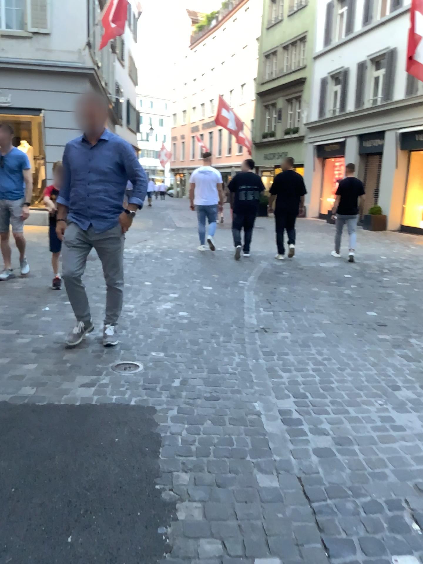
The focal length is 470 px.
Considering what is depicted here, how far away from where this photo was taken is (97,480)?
6.40 feet

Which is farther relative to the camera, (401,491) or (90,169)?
(90,169)

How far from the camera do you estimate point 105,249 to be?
339 centimetres

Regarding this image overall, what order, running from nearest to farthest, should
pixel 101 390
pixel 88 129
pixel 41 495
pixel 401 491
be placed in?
pixel 41 495
pixel 401 491
pixel 101 390
pixel 88 129

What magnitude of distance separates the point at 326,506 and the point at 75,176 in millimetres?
2548

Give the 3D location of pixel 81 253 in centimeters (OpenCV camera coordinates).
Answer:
(-94, -16, 344)

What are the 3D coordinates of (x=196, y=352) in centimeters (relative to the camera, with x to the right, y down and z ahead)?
(-11, 58, 356)

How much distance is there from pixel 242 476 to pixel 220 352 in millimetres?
1559

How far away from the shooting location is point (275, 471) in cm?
210

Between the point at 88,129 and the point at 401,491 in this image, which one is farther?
the point at 88,129

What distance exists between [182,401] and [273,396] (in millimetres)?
557

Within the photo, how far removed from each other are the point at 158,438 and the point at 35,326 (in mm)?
2001

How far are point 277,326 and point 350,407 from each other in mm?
1645

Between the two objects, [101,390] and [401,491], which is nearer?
[401,491]

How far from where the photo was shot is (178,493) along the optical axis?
192cm

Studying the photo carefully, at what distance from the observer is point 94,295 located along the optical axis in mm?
4867

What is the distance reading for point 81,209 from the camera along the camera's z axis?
130 inches

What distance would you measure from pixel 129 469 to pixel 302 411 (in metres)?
1.07

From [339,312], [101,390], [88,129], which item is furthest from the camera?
[339,312]

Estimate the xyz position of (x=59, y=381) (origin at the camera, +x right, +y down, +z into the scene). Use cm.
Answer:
(-92, 64, 288)

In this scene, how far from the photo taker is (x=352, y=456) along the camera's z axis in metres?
2.23

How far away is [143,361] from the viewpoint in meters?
3.30

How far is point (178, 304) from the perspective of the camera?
15.9 feet
